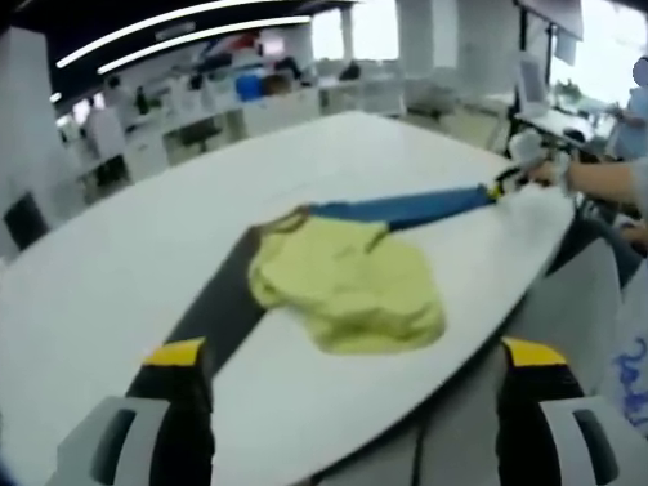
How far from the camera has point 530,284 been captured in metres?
0.365

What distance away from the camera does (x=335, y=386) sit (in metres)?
0.303

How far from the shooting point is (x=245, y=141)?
1.128 metres

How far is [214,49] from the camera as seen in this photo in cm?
411.6

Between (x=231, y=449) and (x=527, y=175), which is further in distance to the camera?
(x=527, y=175)

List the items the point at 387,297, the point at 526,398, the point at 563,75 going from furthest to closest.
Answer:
the point at 563,75, the point at 387,297, the point at 526,398

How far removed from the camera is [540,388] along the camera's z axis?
0.058 metres

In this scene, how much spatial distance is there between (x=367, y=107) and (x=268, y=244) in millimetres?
2288

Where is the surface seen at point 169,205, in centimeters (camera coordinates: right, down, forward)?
(-47.2, -10.6, 73.3)

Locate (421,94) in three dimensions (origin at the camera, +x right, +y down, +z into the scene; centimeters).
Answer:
(122.7, -191.0, 300.0)

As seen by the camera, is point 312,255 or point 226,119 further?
point 226,119

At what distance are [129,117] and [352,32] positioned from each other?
169.82 inches

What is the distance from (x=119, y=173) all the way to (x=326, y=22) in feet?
15.440

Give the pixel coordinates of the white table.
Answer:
(97, 276)

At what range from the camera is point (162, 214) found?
0.695m

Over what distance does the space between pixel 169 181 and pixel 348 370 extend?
92.6 centimetres

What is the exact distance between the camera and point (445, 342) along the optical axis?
325 mm

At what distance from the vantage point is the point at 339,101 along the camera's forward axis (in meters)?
2.537
